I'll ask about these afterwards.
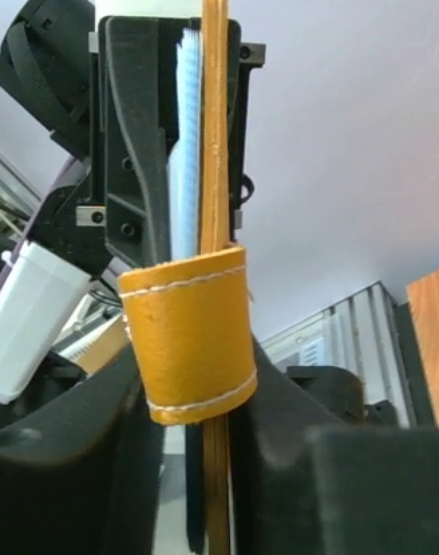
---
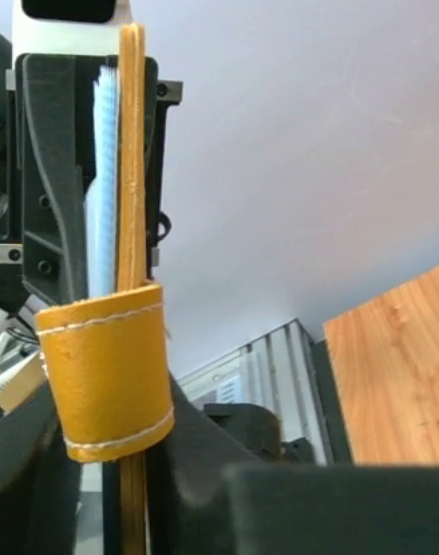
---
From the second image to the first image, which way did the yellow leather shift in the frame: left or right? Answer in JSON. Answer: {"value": "right"}
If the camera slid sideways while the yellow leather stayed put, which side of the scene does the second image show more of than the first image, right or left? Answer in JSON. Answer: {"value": "right"}
